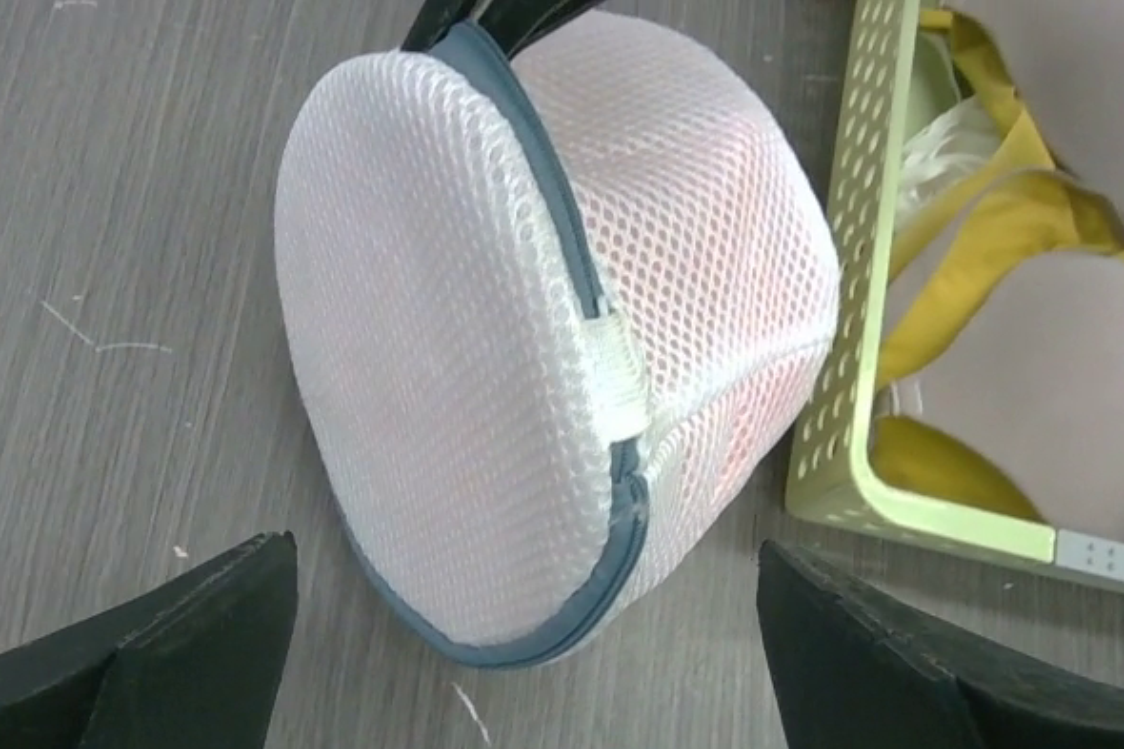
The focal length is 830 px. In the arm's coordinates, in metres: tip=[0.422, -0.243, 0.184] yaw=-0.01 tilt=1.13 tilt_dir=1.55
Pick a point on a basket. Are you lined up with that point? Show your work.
Basket: at (839, 496)
Where the gripper would land if lowered vertically: (523, 586)
Offset right in the image ≈ 0.101 m
Offset up in the image ≈ 0.034 m
Image right, in the arm's axes = (cos(yaw), sin(yaw)) = (cos(-0.01), sin(-0.01)) = (1.000, -0.010)
Image up, in the arm's axes = (-sin(yaw), cos(yaw)) = (0.010, 1.000)
Move = offset right × image right + offset up × image up = 0.101 × (1.000, -0.010) + 0.034 × (0.010, 1.000) = (0.101, 0.033) m
Target = tip + move = (0.422, -0.243) + (0.101, 0.033) = (0.523, -0.210) m
Distance to move = √(0.101² + 0.033²) = 0.106 m
Lined up (within 0.02 m)? 0.106 ≥ 0.02, so no
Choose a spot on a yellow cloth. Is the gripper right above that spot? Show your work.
Yellow cloth: at (1029, 220)
Where the gripper would land if lowered vertically: (523, 586)
Offset right in the image ≈ 0.197 m
Offset up in the image ≈ 0.150 m
Image right, in the arm's axes = (cos(yaw), sin(yaw)) = (cos(-0.01), sin(-0.01)) = (1.000, -0.010)
Image up, in the arm's axes = (-sin(yaw), cos(yaw)) = (0.010, 1.000)
Move = offset right × image right + offset up × image up = 0.197 × (1.000, -0.010) + 0.150 × (0.010, 1.000) = (0.199, 0.148) m
Target = tip + move = (0.422, -0.243) + (0.199, 0.148) = (0.621, -0.095) m
Distance to move = √(0.199² + 0.148²) = 0.248 m
Lined up (within 0.02 m)? 0.248 ≥ 0.02, so no
